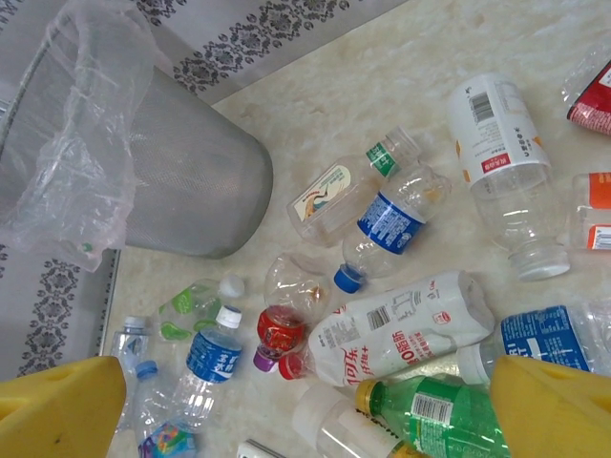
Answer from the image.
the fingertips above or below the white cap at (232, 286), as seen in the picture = below
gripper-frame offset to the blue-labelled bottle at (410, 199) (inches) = right by 4.0; down by 2.2; forward by 10.6
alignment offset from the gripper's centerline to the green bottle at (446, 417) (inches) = right by 4.3; down by 7.1
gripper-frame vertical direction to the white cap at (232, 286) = down
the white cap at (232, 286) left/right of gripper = left
